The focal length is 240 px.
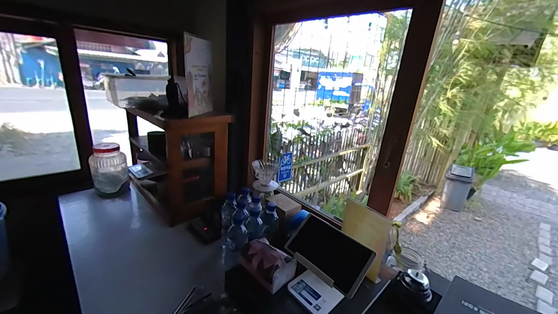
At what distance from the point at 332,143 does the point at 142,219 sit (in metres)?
2.206

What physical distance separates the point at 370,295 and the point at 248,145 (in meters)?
0.805

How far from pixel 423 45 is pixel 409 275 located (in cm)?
67.0

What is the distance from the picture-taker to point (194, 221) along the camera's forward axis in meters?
1.014

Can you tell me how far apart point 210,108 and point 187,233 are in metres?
0.541

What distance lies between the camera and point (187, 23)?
1.178 m

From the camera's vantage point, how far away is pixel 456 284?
74.5cm

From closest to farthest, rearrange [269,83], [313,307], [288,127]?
[313,307]
[269,83]
[288,127]

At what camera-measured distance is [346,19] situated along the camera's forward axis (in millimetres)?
2389

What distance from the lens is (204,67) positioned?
96.0cm

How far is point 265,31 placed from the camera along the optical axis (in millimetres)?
1003

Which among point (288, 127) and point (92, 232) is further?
point (288, 127)

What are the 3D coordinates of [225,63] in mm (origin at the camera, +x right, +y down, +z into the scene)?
(-239, -412, 1060)

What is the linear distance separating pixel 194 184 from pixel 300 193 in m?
1.849

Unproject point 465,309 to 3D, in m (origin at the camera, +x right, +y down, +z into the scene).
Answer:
(0.516, 0.422, 0.661)

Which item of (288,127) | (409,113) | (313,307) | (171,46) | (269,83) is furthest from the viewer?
(288,127)

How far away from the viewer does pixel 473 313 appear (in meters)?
0.649

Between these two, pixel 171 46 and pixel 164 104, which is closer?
pixel 164 104

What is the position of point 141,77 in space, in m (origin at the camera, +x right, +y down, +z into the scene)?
(-0.587, -0.338, 1.022)

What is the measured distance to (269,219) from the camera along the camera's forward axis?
0.813 metres

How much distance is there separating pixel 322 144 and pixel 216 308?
230.0cm

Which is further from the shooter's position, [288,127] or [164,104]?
[288,127]

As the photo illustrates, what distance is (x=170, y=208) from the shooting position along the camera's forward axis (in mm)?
1066
